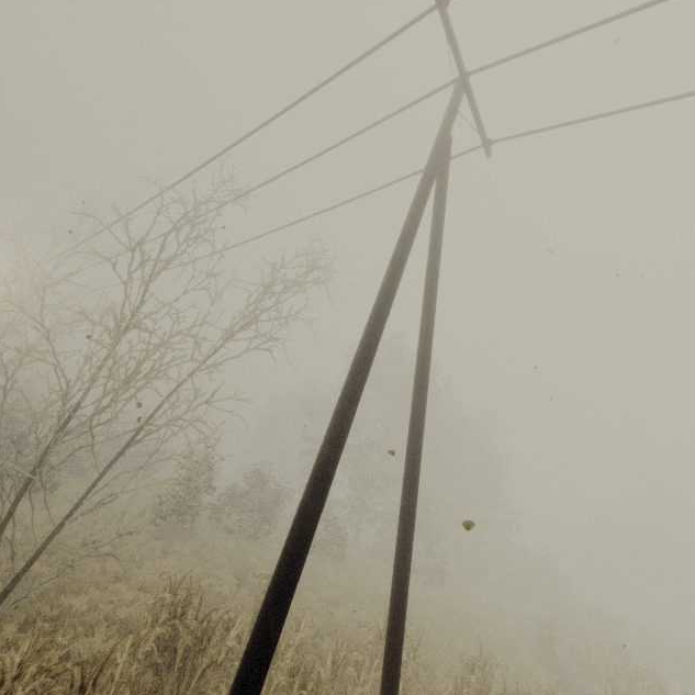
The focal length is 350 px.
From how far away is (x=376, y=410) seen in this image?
111 ft

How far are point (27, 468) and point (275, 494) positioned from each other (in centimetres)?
1122

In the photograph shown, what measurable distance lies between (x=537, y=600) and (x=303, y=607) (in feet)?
92.3

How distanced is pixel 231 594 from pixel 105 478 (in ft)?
52.7

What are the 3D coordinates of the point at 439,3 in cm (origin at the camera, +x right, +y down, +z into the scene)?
(149, -551, 565)

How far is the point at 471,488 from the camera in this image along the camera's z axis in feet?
104

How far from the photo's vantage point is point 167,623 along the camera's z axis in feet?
21.4

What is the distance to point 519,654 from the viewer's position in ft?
47.9

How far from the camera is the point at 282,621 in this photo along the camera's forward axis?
3318mm

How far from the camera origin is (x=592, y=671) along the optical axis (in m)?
14.7

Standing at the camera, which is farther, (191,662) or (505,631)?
(505,631)

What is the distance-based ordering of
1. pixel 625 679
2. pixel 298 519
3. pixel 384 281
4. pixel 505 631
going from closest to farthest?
pixel 298 519 → pixel 384 281 → pixel 625 679 → pixel 505 631

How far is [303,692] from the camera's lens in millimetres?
5716

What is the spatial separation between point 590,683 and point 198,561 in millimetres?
16894

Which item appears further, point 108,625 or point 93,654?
point 108,625

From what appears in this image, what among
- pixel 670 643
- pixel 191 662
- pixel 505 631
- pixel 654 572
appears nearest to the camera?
pixel 191 662

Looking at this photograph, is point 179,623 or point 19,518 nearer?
point 179,623

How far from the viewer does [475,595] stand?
24.3 metres
